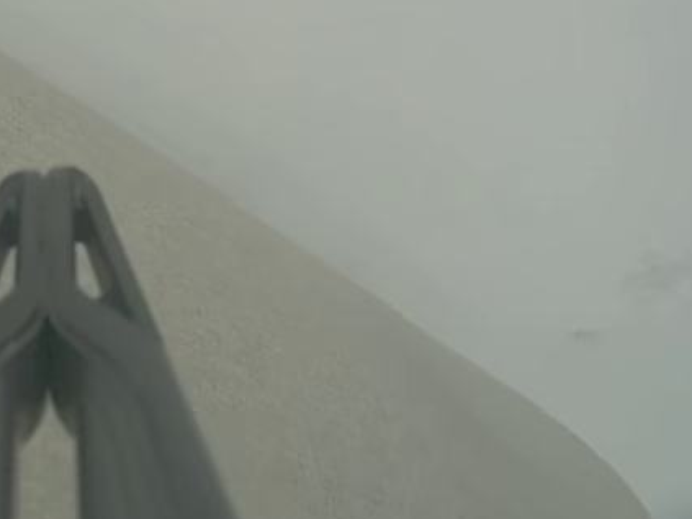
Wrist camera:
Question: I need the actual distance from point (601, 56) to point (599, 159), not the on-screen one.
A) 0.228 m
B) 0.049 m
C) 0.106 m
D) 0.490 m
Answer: C

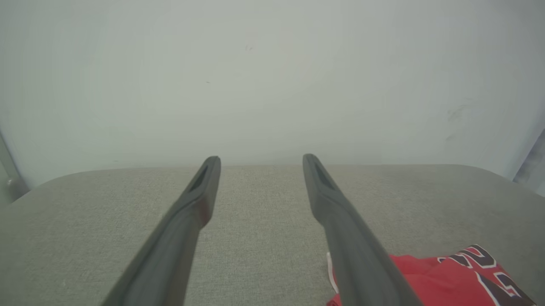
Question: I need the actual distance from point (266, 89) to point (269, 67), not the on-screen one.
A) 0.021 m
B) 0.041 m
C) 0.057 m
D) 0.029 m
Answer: C

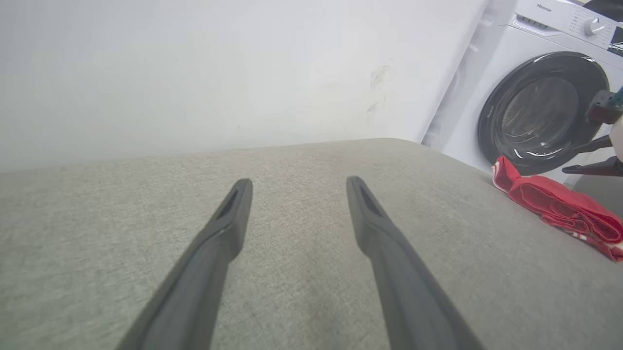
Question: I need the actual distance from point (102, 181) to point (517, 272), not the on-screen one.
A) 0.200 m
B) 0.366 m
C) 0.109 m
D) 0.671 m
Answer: B

